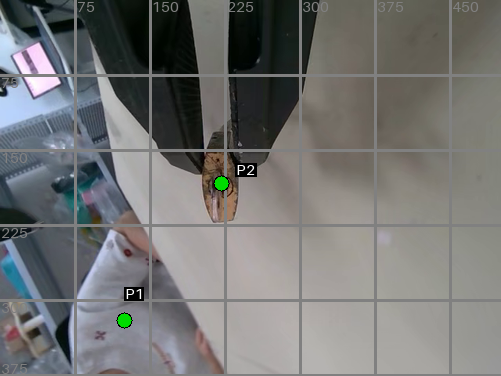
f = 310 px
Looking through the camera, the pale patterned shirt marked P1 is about 73.8 centimetres away.
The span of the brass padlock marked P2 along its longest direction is 3.2 centimetres.
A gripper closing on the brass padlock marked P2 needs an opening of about 1.1 centimetres.
